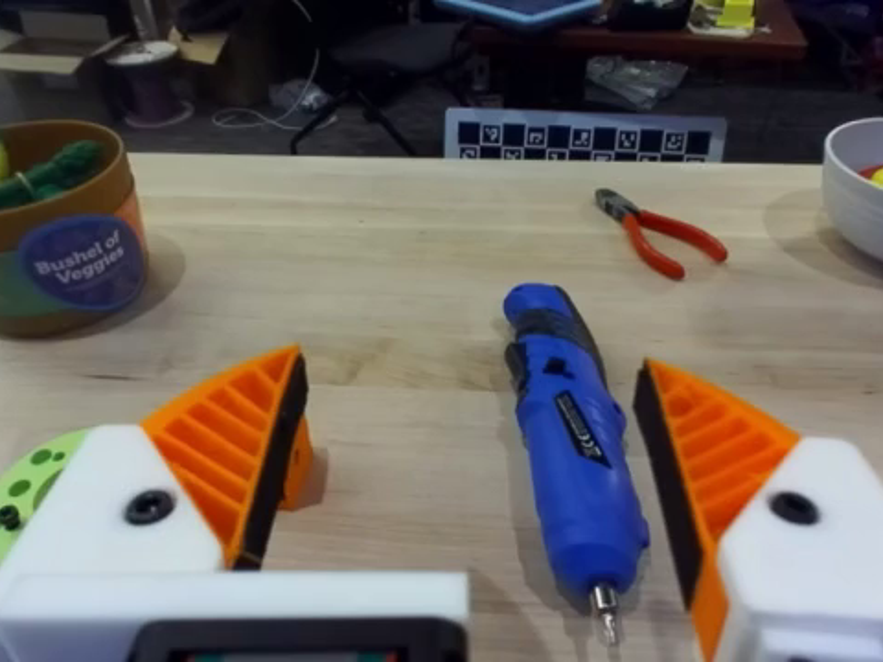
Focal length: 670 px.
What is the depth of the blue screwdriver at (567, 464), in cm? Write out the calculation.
Real size ~ 4.3 cm
Opposite edges: (532, 472), (622, 453)
Apparent size = sqrt((622 - 532)**2 + (472 - 453)**2) = 92 px
Depth = focal length * real size / apparent size = 670 * 4.3 / 92 = 31.3 cm
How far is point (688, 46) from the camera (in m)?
1.284
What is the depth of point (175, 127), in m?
2.977
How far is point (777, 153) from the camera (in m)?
2.533
